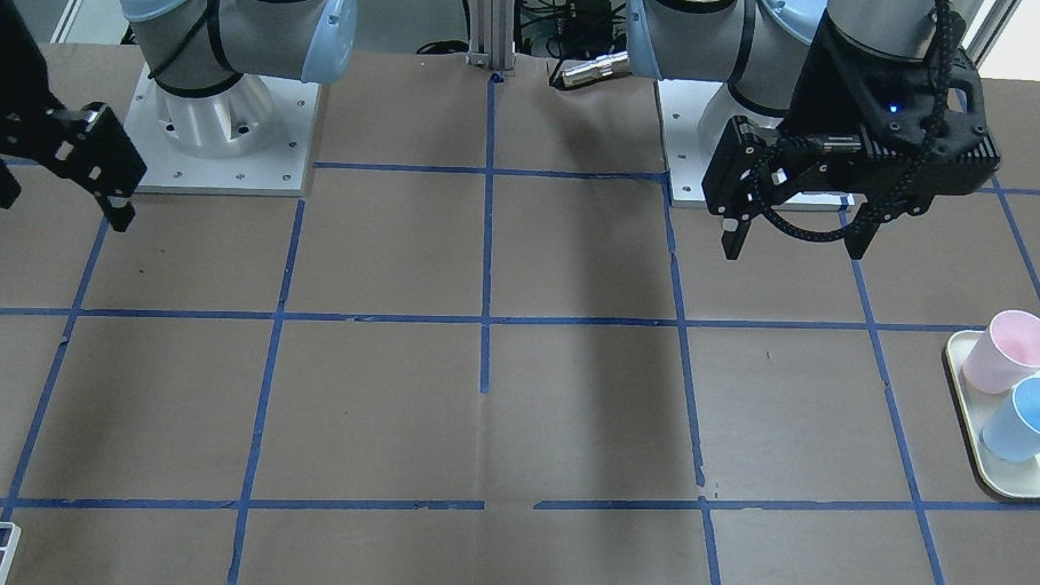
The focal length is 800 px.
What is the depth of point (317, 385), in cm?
91.4
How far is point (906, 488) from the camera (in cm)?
88.3
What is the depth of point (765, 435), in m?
0.91
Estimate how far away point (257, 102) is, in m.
1.05
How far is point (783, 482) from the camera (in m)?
0.88
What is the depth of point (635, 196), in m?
1.08
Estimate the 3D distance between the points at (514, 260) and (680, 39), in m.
0.33
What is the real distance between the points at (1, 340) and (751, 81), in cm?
94.4
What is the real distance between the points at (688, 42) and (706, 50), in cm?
2.7
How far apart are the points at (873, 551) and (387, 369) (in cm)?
57.5
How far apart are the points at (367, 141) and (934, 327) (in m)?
0.79
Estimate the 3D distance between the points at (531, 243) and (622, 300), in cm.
14.5
